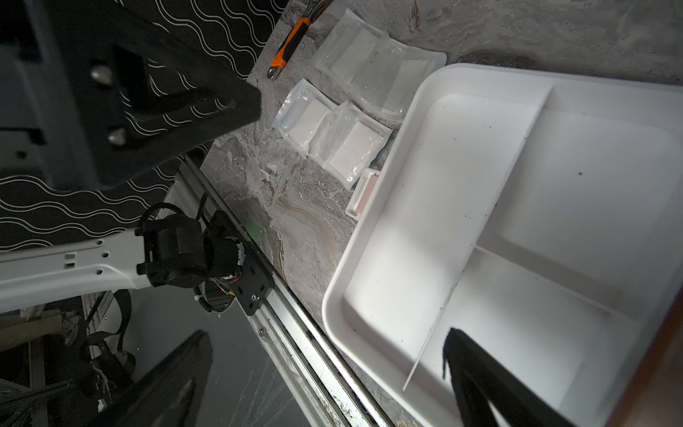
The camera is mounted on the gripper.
What depth would a depth sensor at the camera report for the spot at (408, 29)? Roughly is fine.
roughly 34 cm
If I'm looking through this camera, how far away is the spot at (165, 21)? Roughly is fine.
roughly 44 cm
What's the camera depth reading for the spot at (554, 337)? Roughly is fine.
roughly 14 cm
Quick one: depth of the spot at (478, 394)? Roughly is fine.
roughly 8 cm
Along the viewing direction, how far away is the spot at (423, 376)? Roughly is fine.
roughly 17 cm
What's the camera's distance to the spot at (412, 296)? Roughly is fine.
roughly 19 cm
How much distance separates the camera from the spot at (448, 122)? Roughly is fine.
roughly 20 cm
